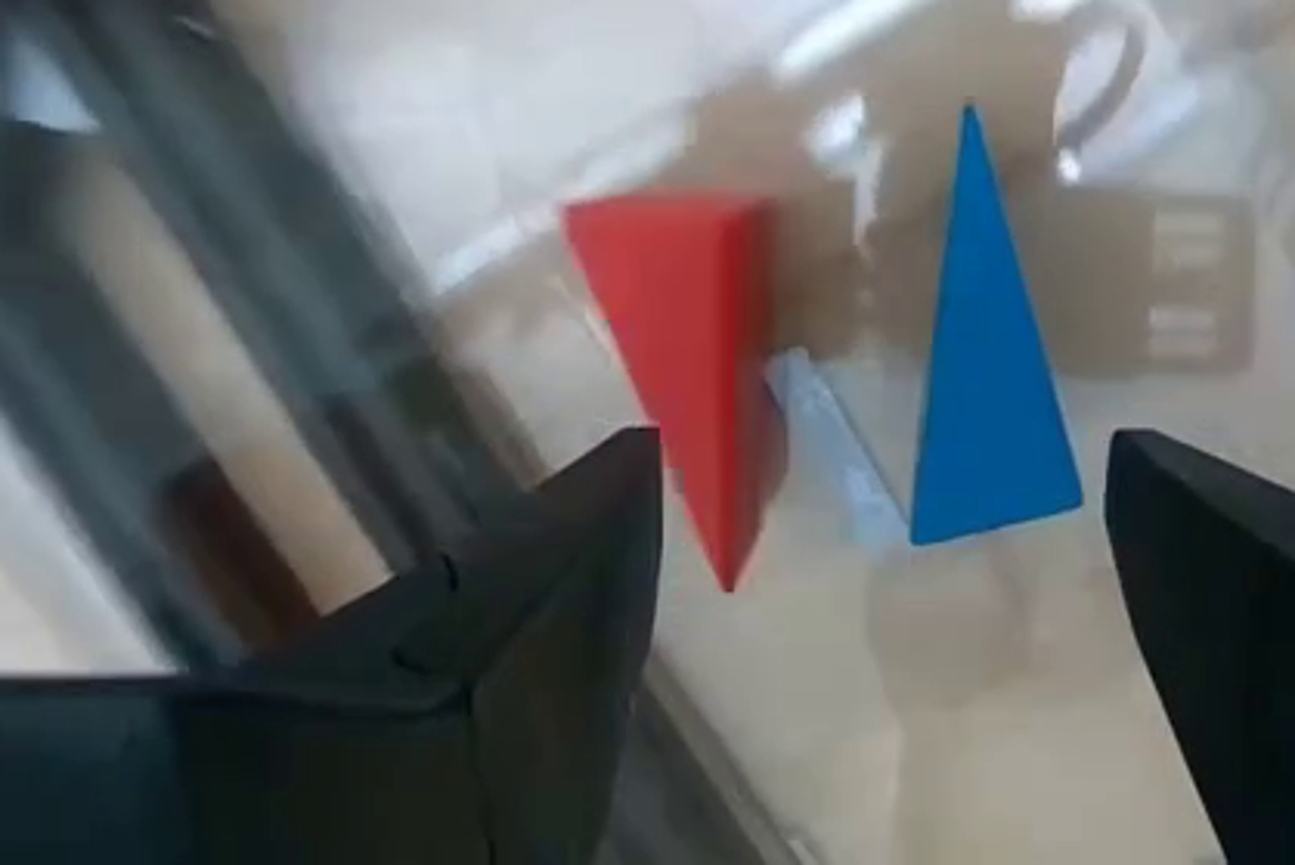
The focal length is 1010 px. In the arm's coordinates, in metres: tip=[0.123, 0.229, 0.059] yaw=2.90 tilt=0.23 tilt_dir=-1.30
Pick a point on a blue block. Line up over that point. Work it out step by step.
Blue block: at (992, 466)
Where the gripper would land: (895, 367)
Gap right in the image ~ 0.015 m
Gap up in the image ~ -0.008 m
Image right, in the arm's axes = (cos(yaw), sin(yaw)) = (cos(2.90), sin(2.90)) = (-0.971, 0.239)
Image up, in the arm's axes = (-sin(yaw), cos(yaw)) = (-0.239, -0.971)
Move = gap right * image right + gap up * image up = 0.015 * (-0.971, 0.239) + (-0.008) * (-0.239, -0.971) = (-0.013, 0.011) m
New position = tip + move = (0.123, 0.229) + (-0.013, 0.011) = (0.110, 0.240) m
Length of the move = sqrt((-0.013)**2 + 0.011**2) = 0.017 m
Already lined up (within 0.02 m)? 0.017 < 0.02, so yes
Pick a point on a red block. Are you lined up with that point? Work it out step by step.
Red block: at (670, 249)
Where the gripper would land: (895, 367)
Gap right in the image ~ -0.031 m
Gap up in the image ~ 0.023 m
Image right, in the arm's axes = (cos(yaw), sin(yaw)) = (cos(2.90), sin(2.90)) = (-0.971, 0.239)
Image up, in the arm's axes = (-sin(yaw), cos(yaw)) = (-0.239, -0.971)
Move = gap right * image right + gap up * image up = -0.031 * (-0.971, 0.239) + 0.023 * (-0.239, -0.971) = (0.025, -0.030) m
New position = tip + move = (0.123, 0.229) + (0.025, -0.030) = (0.148, 0.199) m
Length of the move = sqrt(0.025**2 + (-0.030)**2) = 0.039 m
Lined up (within 0.02 m)? 0.039 >= 0.02, so no
